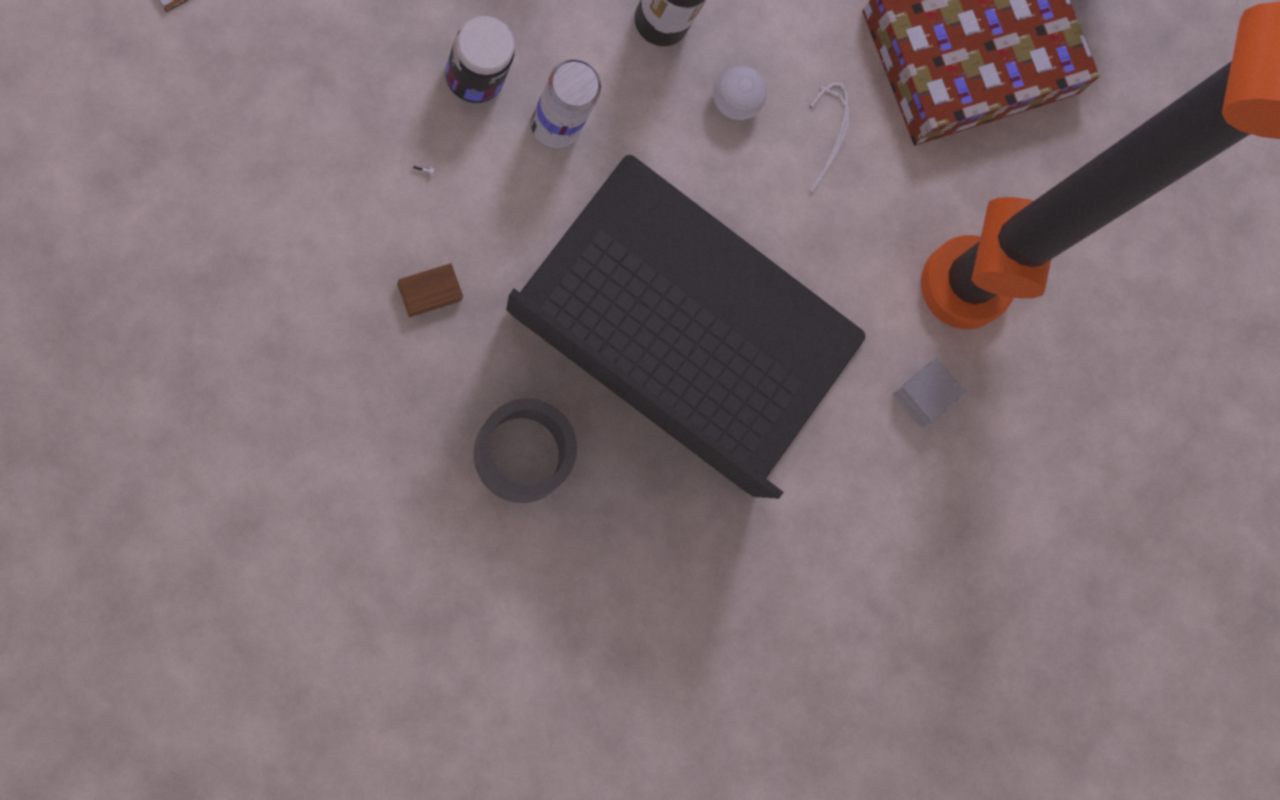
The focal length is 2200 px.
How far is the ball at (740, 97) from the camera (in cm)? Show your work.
True size ≈ 5.5 cm
Endpoints: (740, 66), (740, 119)
Size in the image = 119 − 66 = 53 px
Depth = focal length × true size / size in the image = 2200 × 5.5 / 53 = 228.3 cm
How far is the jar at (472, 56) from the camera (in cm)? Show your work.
True size ≈ 6.1 cm
Endpoints: (451, 49), (508, 69)
Size in the image = √((508 − 451)² + (69 − 49)²) = 60 px
Depth = focal length × true size / size in the image = 2200 × 6.1 / 60 = 223.7 cm
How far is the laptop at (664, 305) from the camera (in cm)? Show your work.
True size ≈ 31.7 cm
Endpoints: (566, 231), (810, 415)
Size in the image = √((810 − 566)² + (415 − 231)²) = 306 px
Depth = focal length × true size / size in the image = 2200 × 31.7 / 306 = 227.9 cm
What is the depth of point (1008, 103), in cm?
233.3
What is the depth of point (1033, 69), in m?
2.346
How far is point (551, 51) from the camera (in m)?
2.311
